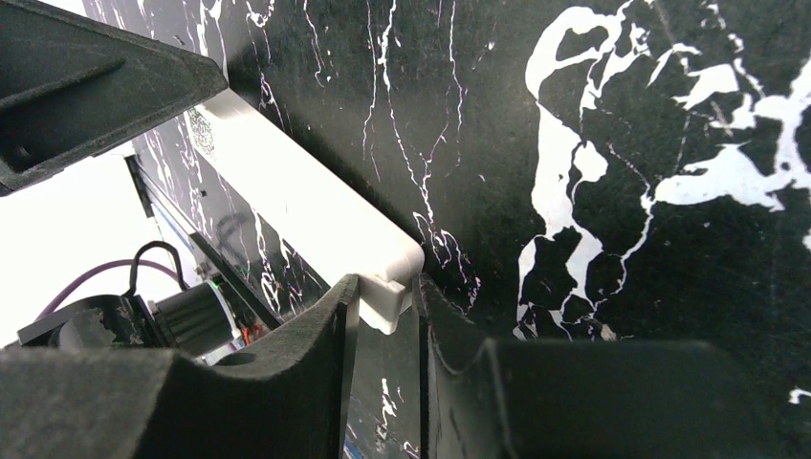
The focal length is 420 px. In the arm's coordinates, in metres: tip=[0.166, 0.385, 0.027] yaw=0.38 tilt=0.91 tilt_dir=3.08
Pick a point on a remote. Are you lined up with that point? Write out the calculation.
Remote: at (306, 206)
Going straight down, the gripper lands at: (384, 282)
Error right in the picture: about -0.037 m
Error up in the picture: about 0.019 m
Picture right, in the arm's axes = (cos(yaw), sin(yaw)) = (cos(0.38), sin(0.38)) = (0.929, 0.371)
Picture up, in the arm's axes = (-sin(yaw), cos(yaw)) = (-0.371, 0.929)
Move = error right * picture right + error up * picture up = -0.037 * (0.929, 0.371) + 0.019 * (-0.371, 0.929) = (-0.041, 0.004) m
Target = tip + move = (0.166, 0.385) + (-0.041, 0.004) = (0.125, 0.389) m
Distance to move = sqrt((-0.041)^2 + 0.004^2) = 0.041 m
Lined up (within 0.02 m)? 0.041 >= 0.02, so no
